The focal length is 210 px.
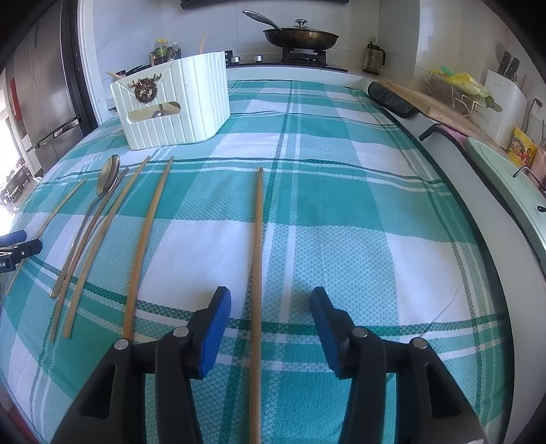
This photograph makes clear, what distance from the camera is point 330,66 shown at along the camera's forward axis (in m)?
0.579

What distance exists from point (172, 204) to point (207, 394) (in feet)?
0.522

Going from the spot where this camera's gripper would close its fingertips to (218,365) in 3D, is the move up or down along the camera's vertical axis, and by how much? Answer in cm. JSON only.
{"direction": "down", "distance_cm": 3.5}

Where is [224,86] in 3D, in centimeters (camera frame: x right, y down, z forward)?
(-7.1, -23.6, 26.5)

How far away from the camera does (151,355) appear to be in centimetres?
6.4

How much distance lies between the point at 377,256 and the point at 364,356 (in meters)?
0.096

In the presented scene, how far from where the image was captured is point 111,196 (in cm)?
19.4

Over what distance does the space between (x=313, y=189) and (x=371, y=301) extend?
11.2 cm

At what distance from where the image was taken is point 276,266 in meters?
0.138

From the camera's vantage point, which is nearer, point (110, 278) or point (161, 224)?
point (110, 278)

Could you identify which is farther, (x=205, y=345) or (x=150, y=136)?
(x=150, y=136)

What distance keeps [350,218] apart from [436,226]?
0.313ft

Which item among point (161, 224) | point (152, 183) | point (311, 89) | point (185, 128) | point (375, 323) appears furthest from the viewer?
point (311, 89)

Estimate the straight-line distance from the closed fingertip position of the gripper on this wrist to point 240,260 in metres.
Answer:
0.031

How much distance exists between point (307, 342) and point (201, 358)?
2.55 inches

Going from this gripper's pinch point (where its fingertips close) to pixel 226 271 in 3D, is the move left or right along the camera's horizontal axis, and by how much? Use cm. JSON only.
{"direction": "left", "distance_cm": 3.0}

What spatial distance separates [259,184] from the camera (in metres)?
0.194

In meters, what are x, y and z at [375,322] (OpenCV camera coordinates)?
(0.066, 0.053, 0.110)

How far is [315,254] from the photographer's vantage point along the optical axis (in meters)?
0.144

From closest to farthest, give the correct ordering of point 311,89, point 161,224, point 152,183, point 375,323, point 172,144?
point 375,323
point 161,224
point 152,183
point 172,144
point 311,89

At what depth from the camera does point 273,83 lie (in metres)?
0.510

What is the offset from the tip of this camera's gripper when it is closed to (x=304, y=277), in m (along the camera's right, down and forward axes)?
(0.022, -0.010, 0.004)

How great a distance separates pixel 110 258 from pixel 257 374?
14.7 centimetres

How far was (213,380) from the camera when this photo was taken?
0.301 feet

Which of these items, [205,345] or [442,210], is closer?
[205,345]

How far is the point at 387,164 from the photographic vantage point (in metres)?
0.220

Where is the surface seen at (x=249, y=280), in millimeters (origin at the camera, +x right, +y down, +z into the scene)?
(-13, 29, 132)
